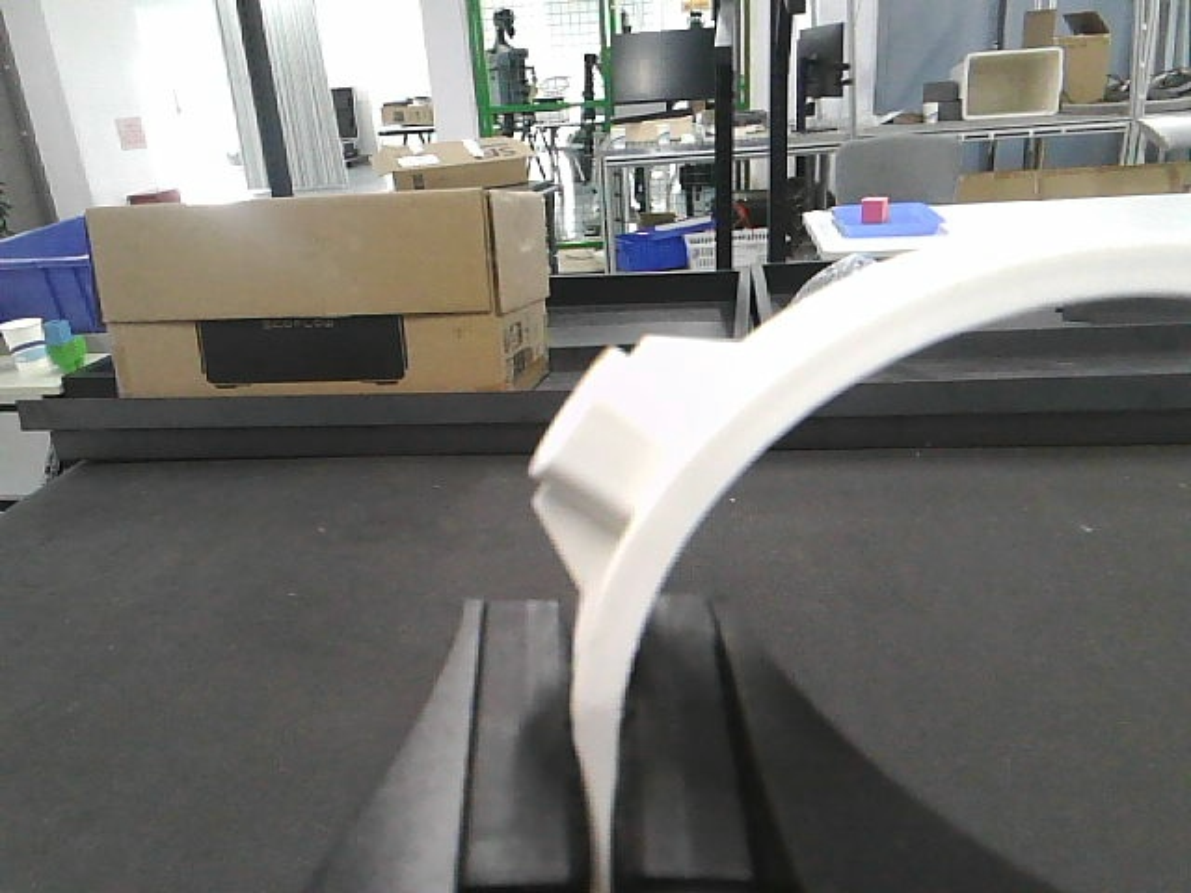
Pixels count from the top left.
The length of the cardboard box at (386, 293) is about 0.498 m.
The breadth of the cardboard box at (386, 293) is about 0.216 m.
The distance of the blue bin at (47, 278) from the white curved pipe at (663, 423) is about 1.810 m.
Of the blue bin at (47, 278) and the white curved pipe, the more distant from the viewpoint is the blue bin.
